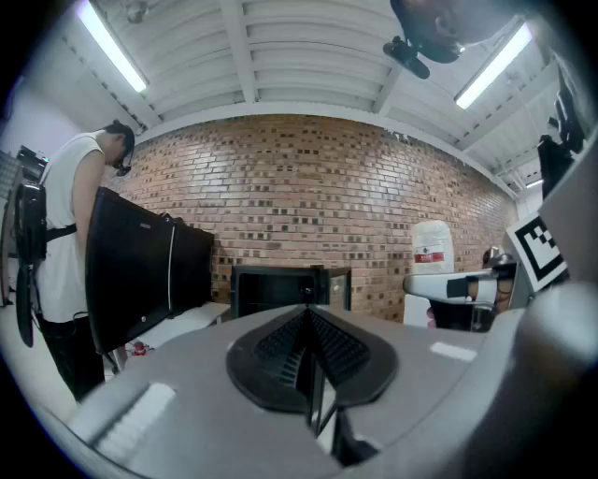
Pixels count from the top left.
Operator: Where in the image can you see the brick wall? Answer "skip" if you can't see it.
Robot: 307,186
